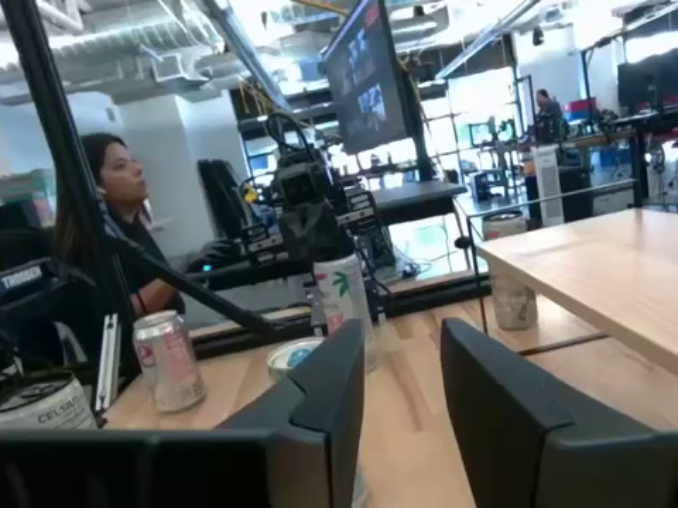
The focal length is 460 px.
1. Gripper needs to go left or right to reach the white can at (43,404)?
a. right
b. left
b. left
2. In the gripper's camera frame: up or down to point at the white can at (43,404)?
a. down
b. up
a. down
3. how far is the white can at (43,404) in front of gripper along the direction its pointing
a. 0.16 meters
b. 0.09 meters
a. 0.16 meters
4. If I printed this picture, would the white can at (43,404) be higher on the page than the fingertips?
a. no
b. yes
a. no
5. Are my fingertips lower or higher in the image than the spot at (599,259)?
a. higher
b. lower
b. lower
